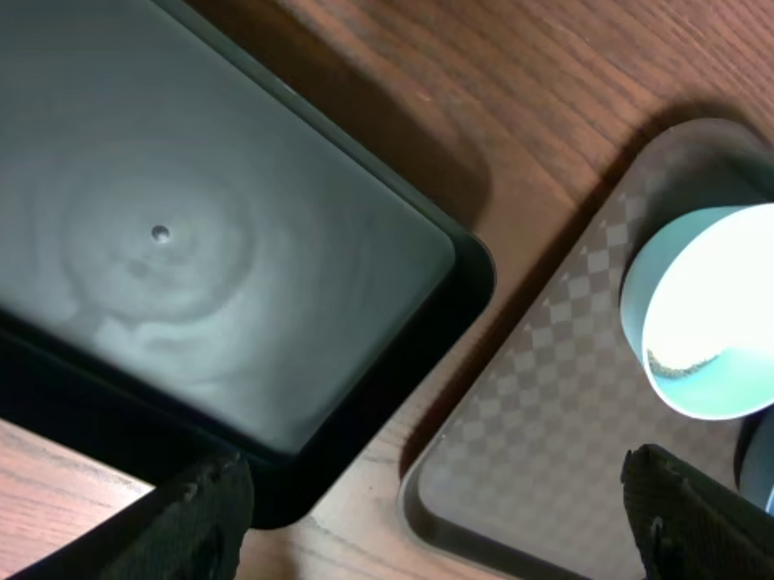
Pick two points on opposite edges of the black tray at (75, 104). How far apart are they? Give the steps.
Physical size ≈ 19.2 cm
Edges: (71, 446), (243, 53)
Apparent size = sqrt((243 - 71)^2 + (446 - 53)^2) = 429 px
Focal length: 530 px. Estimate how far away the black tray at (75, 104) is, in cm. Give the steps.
Distance from the camera = focal length * physical size / apparent size = 530 * 19.2 / 429 = 23.7 cm
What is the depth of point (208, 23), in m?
0.216
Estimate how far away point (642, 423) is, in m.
0.340
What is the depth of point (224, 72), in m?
0.229
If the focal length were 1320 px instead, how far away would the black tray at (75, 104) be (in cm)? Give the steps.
Distance from the camera = focal length * physical size / apparent size = 1320 * 19.2 / 429 = 59.1 cm
